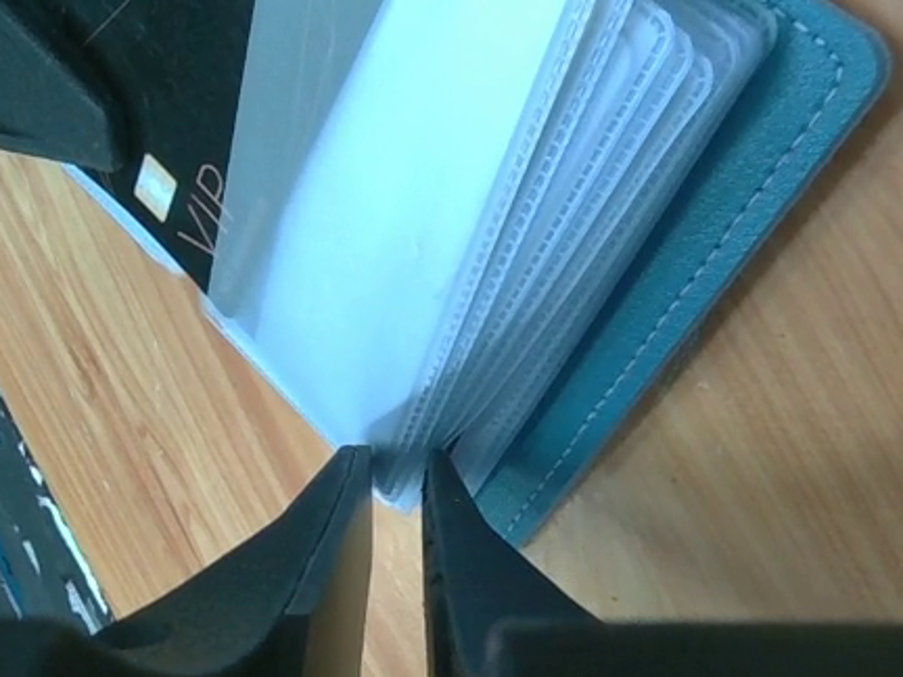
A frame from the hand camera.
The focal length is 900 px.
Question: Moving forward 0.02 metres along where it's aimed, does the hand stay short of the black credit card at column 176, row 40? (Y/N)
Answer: Y

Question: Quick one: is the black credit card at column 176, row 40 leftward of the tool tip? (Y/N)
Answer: Y

